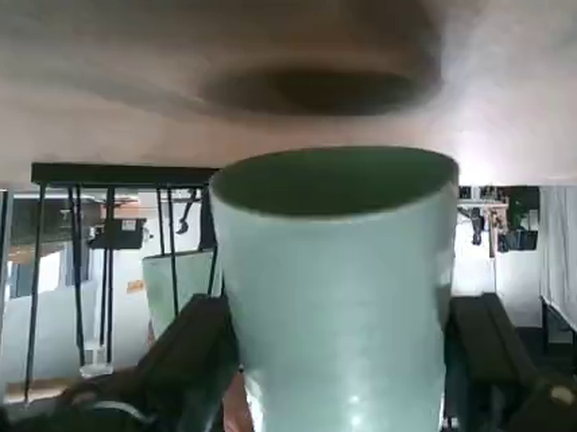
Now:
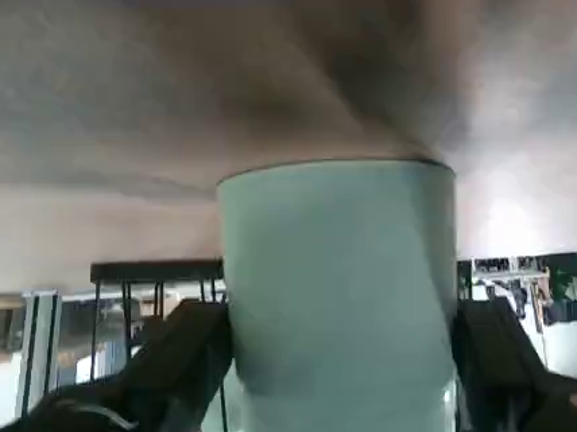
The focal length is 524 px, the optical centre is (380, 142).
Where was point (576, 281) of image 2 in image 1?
[532, 213]
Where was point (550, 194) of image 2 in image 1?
[557, 119]
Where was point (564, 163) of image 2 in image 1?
out of view
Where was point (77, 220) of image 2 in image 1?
out of view
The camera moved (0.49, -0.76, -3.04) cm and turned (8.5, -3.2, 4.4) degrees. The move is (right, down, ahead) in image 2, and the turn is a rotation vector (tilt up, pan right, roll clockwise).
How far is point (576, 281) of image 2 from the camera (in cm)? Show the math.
Match in image 1: (532, 213)
Lens distortion: small
Corrected for the turn = (532, 213) rotated by (-8.5, 3.2, -4.4) degrees = (578, 283)
Parallax in x = 578 - 576 = 2 px, too small to triangulate
Depth ≈ 678.3 cm
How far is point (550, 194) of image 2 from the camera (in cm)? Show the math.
Match in image 1: (557, 119)
Lens distortion: small
Corrected for the turn = (557, 119) rotated by (-8.5, 3.2, -4.4) degrees = (591, 182)
Parallax in x = 591 - 550 = 41 px
Pixels from centre = 591 - 380 = 211 px
Depth = (focal length · move right - pixels from centre · move ahead) / parallax = (524 · 0.49 - 211 · (-3.04)) / 41 = (256.76 - (-641.44)) / 41 = 898.2 / 41 = 21.9 cm
